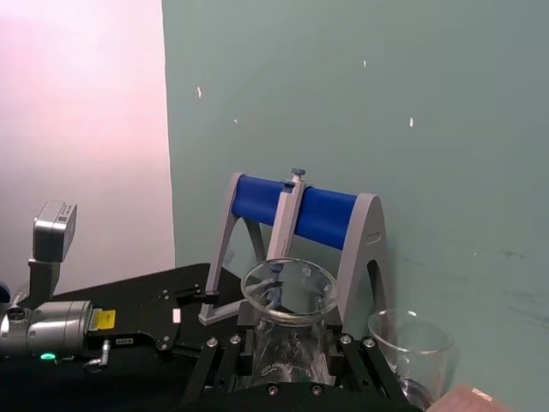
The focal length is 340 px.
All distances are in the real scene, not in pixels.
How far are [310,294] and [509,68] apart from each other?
0.34 metres

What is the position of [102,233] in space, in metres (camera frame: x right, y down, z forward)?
(-0.511, 0.081, 1.011)

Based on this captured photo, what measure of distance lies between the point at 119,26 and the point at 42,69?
234 millimetres

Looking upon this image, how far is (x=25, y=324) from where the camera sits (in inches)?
12.95

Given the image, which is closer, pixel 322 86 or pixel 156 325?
pixel 156 325

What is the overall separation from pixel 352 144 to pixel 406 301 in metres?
0.24

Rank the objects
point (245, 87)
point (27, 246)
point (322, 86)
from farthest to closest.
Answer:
point (27, 246) → point (245, 87) → point (322, 86)

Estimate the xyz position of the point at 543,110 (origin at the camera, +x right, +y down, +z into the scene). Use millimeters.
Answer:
(261, -93, 323)

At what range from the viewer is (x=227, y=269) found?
86.2 cm

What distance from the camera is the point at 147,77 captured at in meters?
0.99

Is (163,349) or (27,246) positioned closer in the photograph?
(163,349)

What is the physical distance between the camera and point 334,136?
53.7cm

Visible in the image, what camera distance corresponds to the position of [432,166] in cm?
41.7

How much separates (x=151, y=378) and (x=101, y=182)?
686 millimetres

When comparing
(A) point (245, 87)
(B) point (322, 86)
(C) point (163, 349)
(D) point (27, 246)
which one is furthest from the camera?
(D) point (27, 246)

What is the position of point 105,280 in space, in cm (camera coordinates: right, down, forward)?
(-51.8, 23.1, 104.6)

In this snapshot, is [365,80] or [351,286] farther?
[365,80]

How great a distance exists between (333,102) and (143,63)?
698mm

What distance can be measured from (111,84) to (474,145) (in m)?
0.93

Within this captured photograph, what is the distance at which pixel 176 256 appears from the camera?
115.4 centimetres

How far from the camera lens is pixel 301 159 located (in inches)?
23.77

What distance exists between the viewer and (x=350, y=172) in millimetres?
520

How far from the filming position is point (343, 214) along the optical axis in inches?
16.30
